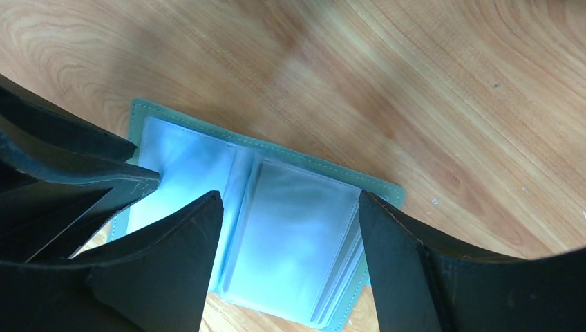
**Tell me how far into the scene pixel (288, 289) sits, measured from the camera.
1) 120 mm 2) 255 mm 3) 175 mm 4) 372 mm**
3)

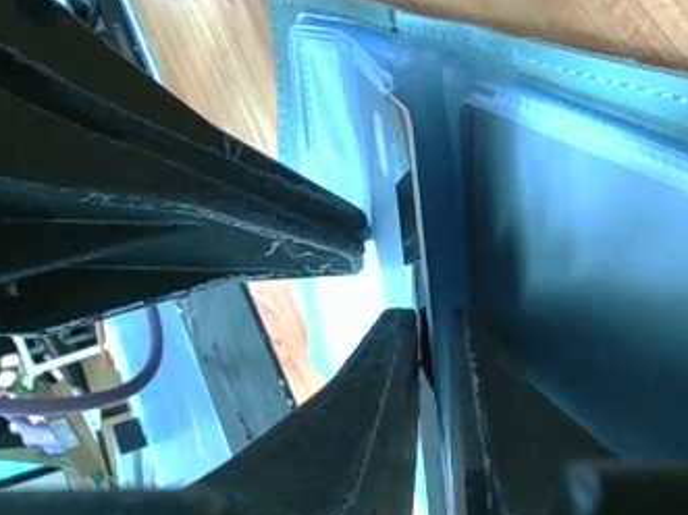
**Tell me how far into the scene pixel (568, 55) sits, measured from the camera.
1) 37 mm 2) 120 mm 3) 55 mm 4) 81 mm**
2)

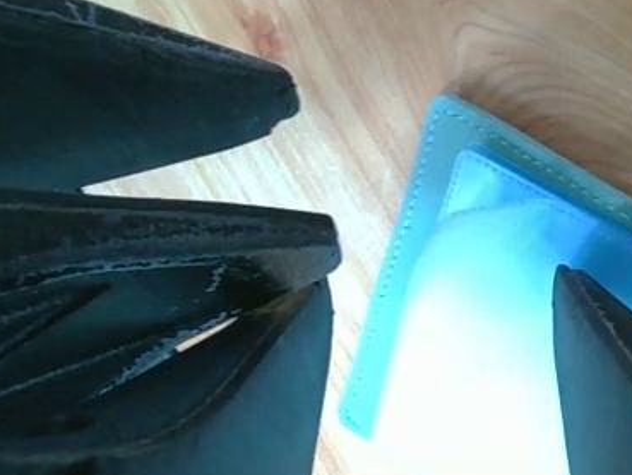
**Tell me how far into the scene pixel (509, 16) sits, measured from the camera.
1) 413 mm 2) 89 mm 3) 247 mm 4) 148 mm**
4)

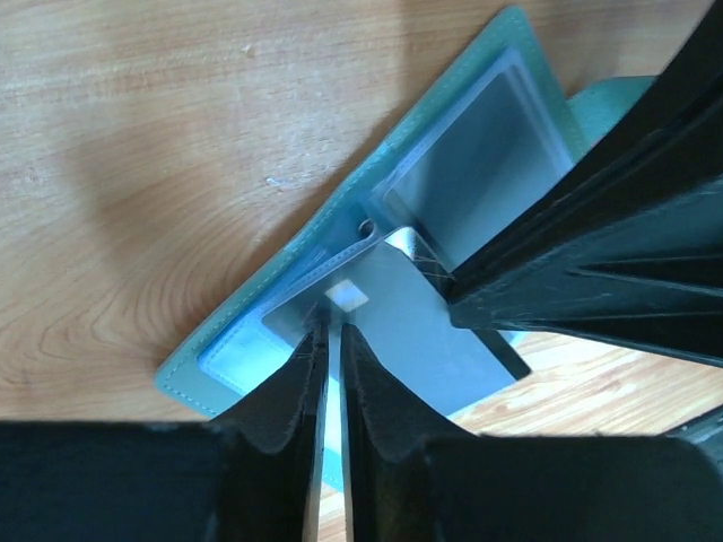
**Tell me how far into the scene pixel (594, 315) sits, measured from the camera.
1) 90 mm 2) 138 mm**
2)

